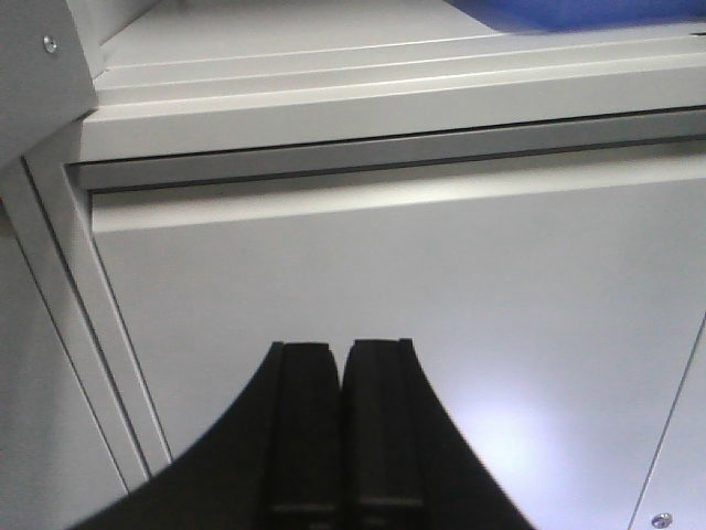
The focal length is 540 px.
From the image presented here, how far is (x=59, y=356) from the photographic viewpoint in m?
0.385

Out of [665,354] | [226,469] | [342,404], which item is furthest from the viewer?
[665,354]

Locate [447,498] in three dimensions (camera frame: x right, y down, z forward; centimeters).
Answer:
(1.4, 3.3, 6.9)

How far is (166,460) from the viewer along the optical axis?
0.450 meters

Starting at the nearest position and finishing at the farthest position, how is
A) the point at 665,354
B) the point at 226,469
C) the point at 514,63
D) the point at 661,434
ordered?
the point at 226,469
the point at 514,63
the point at 665,354
the point at 661,434

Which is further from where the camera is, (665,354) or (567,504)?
(567,504)

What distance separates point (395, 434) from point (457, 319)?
0.316 meters

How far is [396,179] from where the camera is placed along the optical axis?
33.8 centimetres

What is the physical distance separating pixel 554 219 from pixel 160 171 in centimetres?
24.4

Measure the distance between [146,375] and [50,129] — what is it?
0.204 metres

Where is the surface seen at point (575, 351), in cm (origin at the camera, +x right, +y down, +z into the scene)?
(17.8, 8.4, 41.5)

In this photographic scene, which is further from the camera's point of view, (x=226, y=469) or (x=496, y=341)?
(x=496, y=341)

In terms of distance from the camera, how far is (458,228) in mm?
348

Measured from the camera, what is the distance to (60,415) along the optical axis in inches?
16.39

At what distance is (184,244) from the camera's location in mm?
344

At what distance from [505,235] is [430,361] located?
0.116 meters

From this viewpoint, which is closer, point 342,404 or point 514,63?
point 342,404

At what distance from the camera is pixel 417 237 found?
350 millimetres

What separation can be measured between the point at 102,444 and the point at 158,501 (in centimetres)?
42.7

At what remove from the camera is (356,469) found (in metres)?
0.076

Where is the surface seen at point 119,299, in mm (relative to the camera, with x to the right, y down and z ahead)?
(-146, 39, 363)

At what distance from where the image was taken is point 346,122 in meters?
0.305

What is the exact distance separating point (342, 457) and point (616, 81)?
11.59 inches
